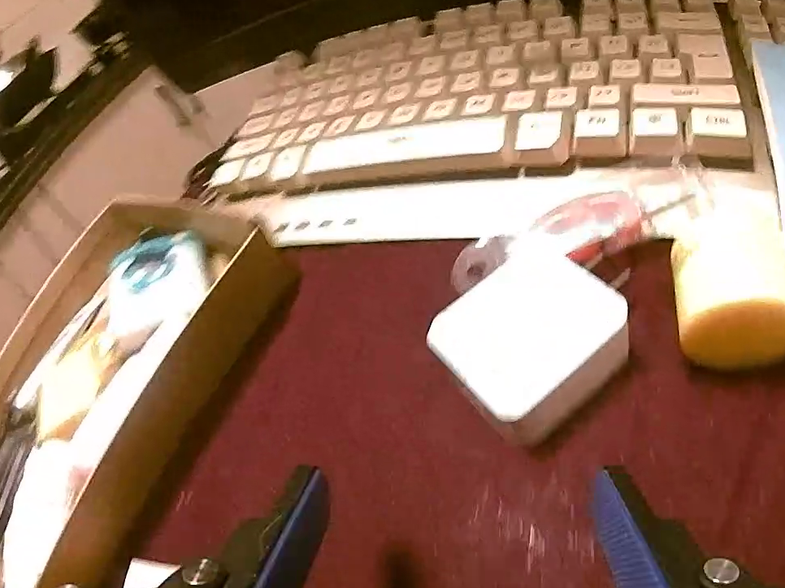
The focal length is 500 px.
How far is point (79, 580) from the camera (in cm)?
14.9
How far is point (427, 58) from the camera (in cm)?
24.1
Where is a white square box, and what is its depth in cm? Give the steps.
Position in the image: (531, 343)
Edge pixels: (469, 394), (603, 282)
Apparent span = sqrt((603 - 469)^2 + (394 - 282)^2) = 175 px
True span: about 5.2 cm
Depth = focal length * true span / apparent span = 500 * 5.2 / 175 = 14.9 cm
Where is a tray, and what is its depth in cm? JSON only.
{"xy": [197, 343], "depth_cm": 18.6}
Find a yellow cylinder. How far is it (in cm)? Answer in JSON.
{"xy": [738, 309], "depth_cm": 12.2}
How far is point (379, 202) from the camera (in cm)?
22.9
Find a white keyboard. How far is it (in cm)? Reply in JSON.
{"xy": [507, 114], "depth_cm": 20.5}
